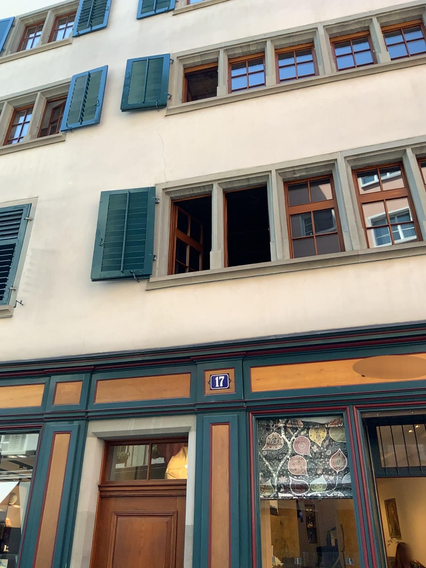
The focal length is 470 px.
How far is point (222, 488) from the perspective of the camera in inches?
171

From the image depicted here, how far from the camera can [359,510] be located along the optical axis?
399 cm

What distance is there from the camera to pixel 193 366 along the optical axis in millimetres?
4934

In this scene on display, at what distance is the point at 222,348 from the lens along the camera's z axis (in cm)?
488

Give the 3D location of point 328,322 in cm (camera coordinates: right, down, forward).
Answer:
(117, 40, 484)

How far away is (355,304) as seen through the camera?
189 inches

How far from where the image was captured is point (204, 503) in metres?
4.35

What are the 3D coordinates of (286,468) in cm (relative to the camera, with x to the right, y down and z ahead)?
(68, 173, 443)

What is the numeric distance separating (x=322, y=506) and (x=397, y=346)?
1604 millimetres

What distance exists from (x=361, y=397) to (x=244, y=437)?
1168mm

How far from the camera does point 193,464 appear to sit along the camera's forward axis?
180 inches

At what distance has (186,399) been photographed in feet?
15.9

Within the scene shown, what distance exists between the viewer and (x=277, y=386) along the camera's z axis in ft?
15.3

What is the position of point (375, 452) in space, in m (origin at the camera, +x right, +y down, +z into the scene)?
(1.43, 1.51, 4.20)
